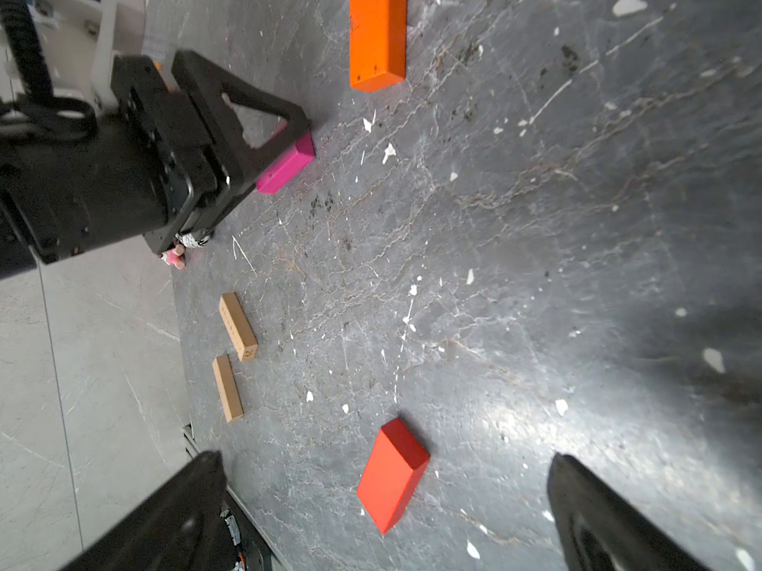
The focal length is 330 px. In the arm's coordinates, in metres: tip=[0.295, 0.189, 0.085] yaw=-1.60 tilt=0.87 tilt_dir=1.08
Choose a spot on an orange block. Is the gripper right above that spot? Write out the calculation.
Orange block: at (399, 458)
Going straight down, the gripper lands at: (517, 387)
Offset right in the picture ≈ -0.059 m
Offset up in the picture ≈ -0.054 m
Picture right, in the arm's axes = (cos(yaw), sin(yaw)) = (cos(-1.60), sin(-1.60)) = (-0.029, -1.000)
Picture up, in the arm's axes = (-sin(yaw), cos(yaw)) = (1.000, -0.029)
Move = offset right · picture right + offset up · picture up = -0.059 · (-0.029, -1.000) + (-0.054) · (1.000, -0.029) = (-0.052, 0.061) m
Goal = tip + move = (0.295, 0.189) + (-0.052, 0.061) = (0.243, 0.250) m
Distance to move = √((-0.052)² + 0.061²) = 0.080 m
Lined up (within 0.02 m)? 0.080 ≥ 0.02, so no
